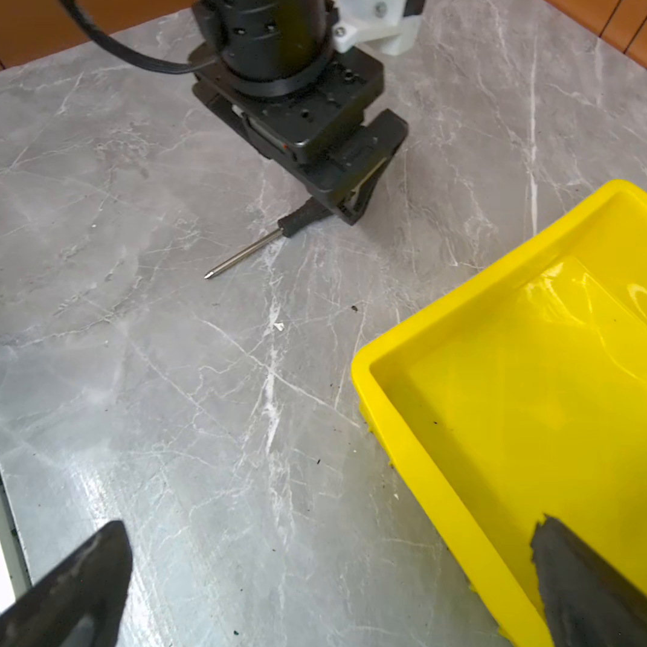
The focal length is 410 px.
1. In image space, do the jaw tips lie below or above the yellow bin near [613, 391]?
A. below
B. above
A. below
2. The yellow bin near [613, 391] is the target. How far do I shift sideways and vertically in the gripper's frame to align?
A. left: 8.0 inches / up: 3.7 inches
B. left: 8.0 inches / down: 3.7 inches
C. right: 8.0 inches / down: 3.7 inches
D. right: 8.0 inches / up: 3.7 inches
C. right: 8.0 inches / down: 3.7 inches
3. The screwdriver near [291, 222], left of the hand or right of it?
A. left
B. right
A. left
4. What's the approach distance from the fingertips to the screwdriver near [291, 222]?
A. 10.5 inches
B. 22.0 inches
A. 10.5 inches
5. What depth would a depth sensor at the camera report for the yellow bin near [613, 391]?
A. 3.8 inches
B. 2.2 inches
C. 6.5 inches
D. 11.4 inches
D. 11.4 inches
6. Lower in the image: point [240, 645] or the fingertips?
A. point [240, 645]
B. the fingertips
A. point [240, 645]
